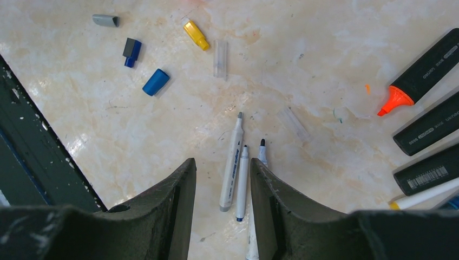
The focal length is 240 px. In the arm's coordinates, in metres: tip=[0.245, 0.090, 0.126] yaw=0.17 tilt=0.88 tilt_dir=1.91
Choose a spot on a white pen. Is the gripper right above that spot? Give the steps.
White pen: pixel (236, 135)
Going straight down, the gripper lands at: (244, 150)
Offset right in the picture: about -0.008 m
Offset up in the picture: about 0.016 m
Picture right, in the arm's axes = (cos(yaw), sin(yaw)) = (cos(0.17), sin(0.17)) = (0.986, 0.169)
Picture up, in the arm's axes = (-sin(yaw), cos(yaw)) = (-0.169, 0.986)
Move = offset right * picture right + offset up * picture up = -0.008 * (0.986, 0.169) + 0.016 * (-0.169, 0.986) = (-0.011, 0.014) m
Goal = tip + move = (0.245, 0.090) + (-0.011, 0.014) = (0.234, 0.104) m
Distance to move = sqrt((-0.011)^2 + 0.014^2) = 0.018 m
Lined up (within 0.02 m)? 0.018 < 0.02, so yes
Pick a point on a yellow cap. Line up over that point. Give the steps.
Yellow cap: pixel (190, 27)
Going straight down, the gripper lands at: (244, 150)
Offset right in the picture: about -0.061 m
Offset up in the picture: about 0.135 m
Picture right, in the arm's axes = (cos(yaw), sin(yaw)) = (cos(0.17), sin(0.17)) = (0.986, 0.169)
Picture up, in the arm's axes = (-sin(yaw), cos(yaw)) = (-0.169, 0.986)
Move = offset right * picture right + offset up * picture up = -0.061 * (0.986, 0.169) + 0.135 * (-0.169, 0.986) = (-0.083, 0.123) m
Goal = tip + move = (0.245, 0.090) + (-0.083, 0.123) = (0.162, 0.213) m
Distance to move = sqrt((-0.083)^2 + 0.123^2) = 0.148 m
Lined up to begin with (within 0.02 m)? 0.148 >= 0.02, so no
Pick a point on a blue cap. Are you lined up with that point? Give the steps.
Blue cap: pixel (159, 78)
Going straight down, the gripper lands at: (244, 150)
Offset right in the picture: about -0.098 m
Offset up in the picture: about 0.081 m
Picture right, in the arm's axes = (cos(yaw), sin(yaw)) = (cos(0.17), sin(0.17)) = (0.986, 0.169)
Picture up, in the arm's axes = (-sin(yaw), cos(yaw)) = (-0.169, 0.986)
Move = offset right * picture right + offset up * picture up = -0.098 * (0.986, 0.169) + 0.081 * (-0.169, 0.986) = (-0.110, 0.063) m
Goal = tip + move = (0.245, 0.090) + (-0.110, 0.063) = (0.135, 0.153) m
Distance to move = sqrt((-0.110)^2 + 0.063^2) = 0.127 m
Lined up (within 0.02 m)? 0.127 >= 0.02, so no
